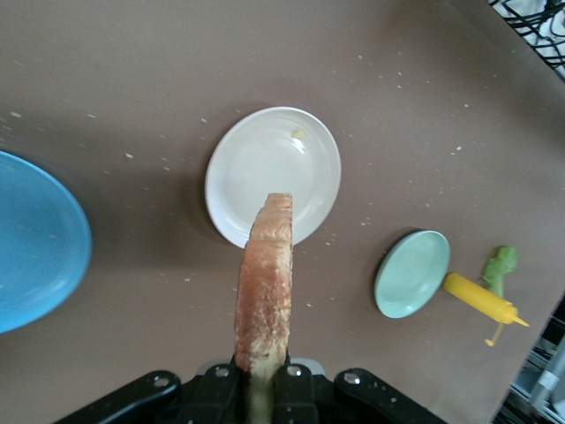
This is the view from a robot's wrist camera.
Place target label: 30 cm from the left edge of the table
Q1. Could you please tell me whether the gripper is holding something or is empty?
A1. Holding something

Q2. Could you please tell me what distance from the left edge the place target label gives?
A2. 30 cm

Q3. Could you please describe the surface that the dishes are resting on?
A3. They are on a plain brownish-grey surface scattered with small pale crumbs.

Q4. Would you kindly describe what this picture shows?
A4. A black gripper holds a long brown and cream piece that looks like bread above a table with a white plate, a blue dish, a small pale green dish, a yellow bottle-like item and a green item.

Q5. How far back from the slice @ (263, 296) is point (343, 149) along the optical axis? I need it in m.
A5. 0.403 meters.

